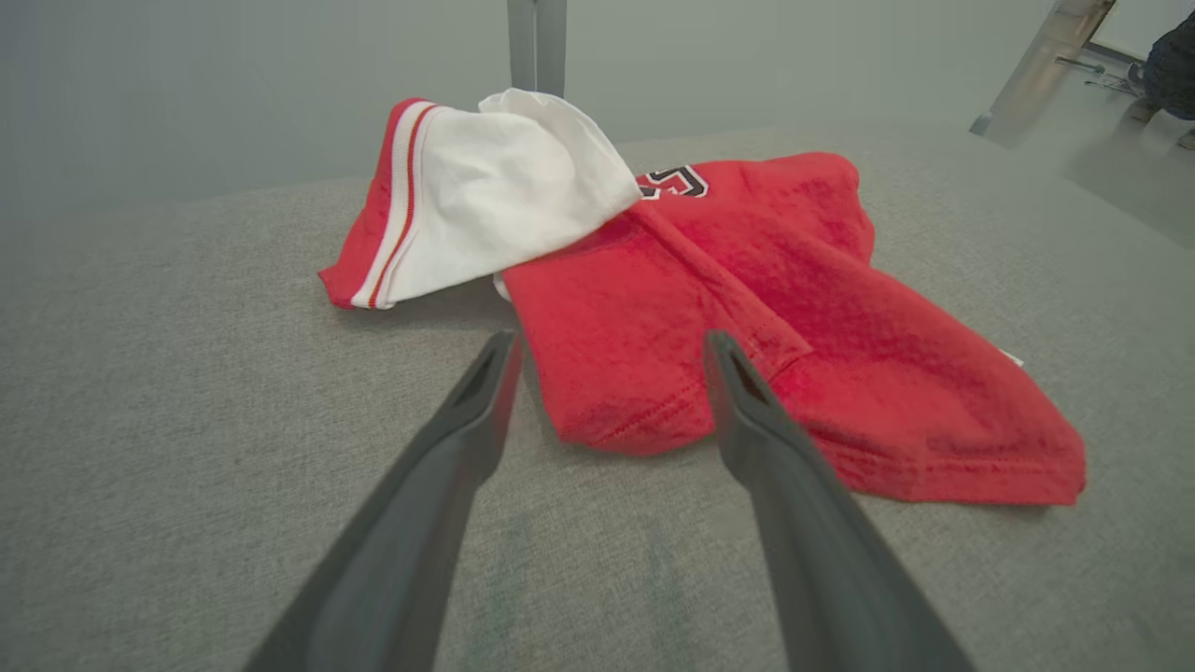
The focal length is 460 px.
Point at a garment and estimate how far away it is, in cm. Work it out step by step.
Location: (736, 255)
Edges: (512, 268), (996, 348)
Apparent span = sqrt((996 - 512)**2 + (348 - 268)**2) = 491 px
Physical span ~ 20.4 cm
Distance = focal length * physical span / apparent span = 460 * 20.4 / 491 = 19.1 cm
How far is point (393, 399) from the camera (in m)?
0.189
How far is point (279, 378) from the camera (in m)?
0.191
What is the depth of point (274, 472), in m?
0.164
